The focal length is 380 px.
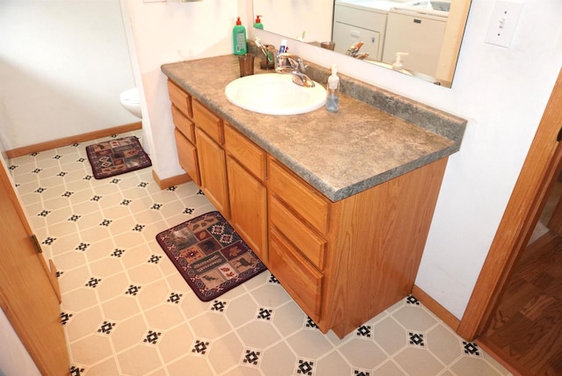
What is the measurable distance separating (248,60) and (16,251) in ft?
4.27

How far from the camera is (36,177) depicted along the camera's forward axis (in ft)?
8.89

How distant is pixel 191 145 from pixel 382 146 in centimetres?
123

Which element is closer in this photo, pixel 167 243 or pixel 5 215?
pixel 5 215

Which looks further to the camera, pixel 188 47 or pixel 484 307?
pixel 188 47

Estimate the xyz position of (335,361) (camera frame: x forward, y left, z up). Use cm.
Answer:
(153, -22, -70)

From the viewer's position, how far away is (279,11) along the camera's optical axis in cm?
208

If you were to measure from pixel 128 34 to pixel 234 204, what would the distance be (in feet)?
3.69

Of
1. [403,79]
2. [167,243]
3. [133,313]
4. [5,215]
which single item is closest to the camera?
[5,215]

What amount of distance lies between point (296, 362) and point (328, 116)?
100 centimetres

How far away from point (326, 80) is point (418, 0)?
1.75 ft

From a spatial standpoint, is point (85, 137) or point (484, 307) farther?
point (85, 137)

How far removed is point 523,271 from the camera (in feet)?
6.46

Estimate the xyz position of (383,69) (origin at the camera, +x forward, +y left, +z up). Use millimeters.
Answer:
(1538, -414, 478)

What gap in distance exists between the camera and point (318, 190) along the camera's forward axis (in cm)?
117

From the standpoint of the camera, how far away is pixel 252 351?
157 cm

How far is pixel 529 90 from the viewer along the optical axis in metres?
1.12

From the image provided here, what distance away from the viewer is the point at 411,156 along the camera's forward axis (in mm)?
1250

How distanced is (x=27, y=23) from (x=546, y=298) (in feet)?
11.6

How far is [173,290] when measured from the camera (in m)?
1.84

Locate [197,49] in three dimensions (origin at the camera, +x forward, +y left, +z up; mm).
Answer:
(2227, 491, 810)

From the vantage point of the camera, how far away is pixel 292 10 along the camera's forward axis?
6.55 ft

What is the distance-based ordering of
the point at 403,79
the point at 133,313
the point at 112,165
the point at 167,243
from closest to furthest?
the point at 403,79
the point at 133,313
the point at 167,243
the point at 112,165
